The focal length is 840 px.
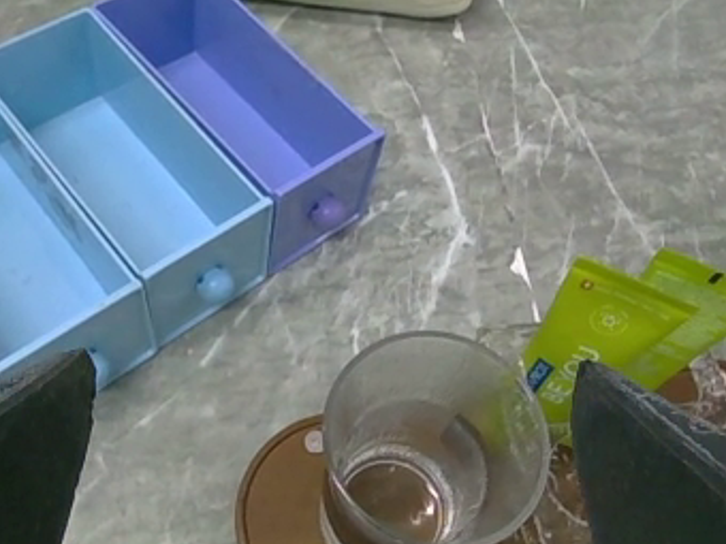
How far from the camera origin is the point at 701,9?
2.152ft

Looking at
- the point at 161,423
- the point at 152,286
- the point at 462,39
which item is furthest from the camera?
the point at 462,39

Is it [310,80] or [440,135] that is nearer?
[310,80]

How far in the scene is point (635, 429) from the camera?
0.114 metres

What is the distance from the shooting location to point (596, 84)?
59.5cm

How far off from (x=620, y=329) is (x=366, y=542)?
0.124m

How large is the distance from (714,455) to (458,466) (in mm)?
266

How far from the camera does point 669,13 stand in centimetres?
64.7

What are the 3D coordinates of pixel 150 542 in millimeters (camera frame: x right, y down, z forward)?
(-101, 129, 394)

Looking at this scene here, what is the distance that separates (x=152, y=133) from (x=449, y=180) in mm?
184

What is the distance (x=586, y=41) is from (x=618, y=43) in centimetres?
2.6

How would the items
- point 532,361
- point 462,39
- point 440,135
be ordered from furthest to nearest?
point 462,39
point 440,135
point 532,361

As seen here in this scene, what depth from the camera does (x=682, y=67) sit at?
0.617 metres

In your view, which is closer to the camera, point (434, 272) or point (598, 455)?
point (598, 455)

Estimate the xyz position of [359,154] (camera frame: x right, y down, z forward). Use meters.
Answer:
(-0.002, -0.062, 0.444)

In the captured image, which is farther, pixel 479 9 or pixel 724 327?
pixel 479 9

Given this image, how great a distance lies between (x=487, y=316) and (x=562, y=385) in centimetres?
14.2

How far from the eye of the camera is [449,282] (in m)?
0.493

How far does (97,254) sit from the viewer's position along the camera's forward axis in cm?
41.4

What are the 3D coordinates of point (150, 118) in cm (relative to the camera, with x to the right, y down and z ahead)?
(-12.1, -8.7, 47.7)

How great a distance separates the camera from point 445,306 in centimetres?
48.4

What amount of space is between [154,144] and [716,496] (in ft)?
1.460

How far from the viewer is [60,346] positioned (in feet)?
1.205
